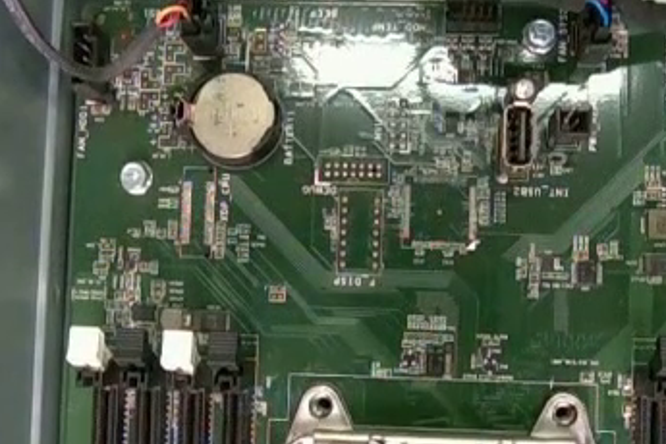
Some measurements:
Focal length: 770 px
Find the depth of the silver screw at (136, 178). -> 18.0 centimeters.
